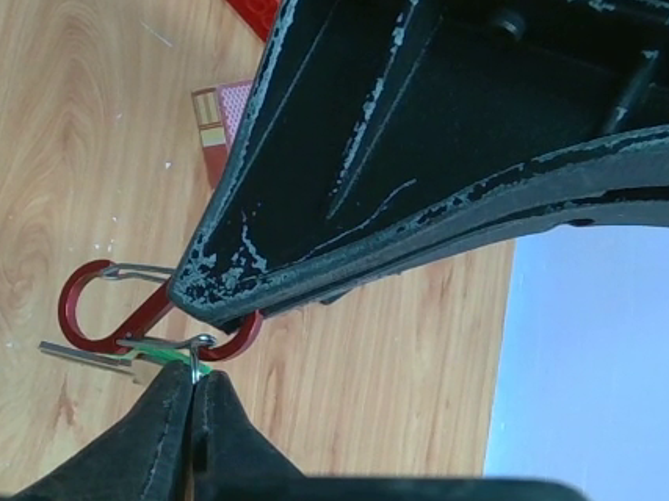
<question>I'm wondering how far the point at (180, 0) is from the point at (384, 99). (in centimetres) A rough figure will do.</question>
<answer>29 centimetres</answer>
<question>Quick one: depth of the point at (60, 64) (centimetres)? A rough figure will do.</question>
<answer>32 centimetres</answer>
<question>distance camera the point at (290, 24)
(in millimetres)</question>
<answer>134 millimetres</answer>
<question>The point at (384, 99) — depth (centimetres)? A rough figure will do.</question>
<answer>13 centimetres</answer>
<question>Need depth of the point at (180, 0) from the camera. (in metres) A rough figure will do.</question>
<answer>0.38 metres</answer>
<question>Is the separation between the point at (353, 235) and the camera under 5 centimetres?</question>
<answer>nope</answer>
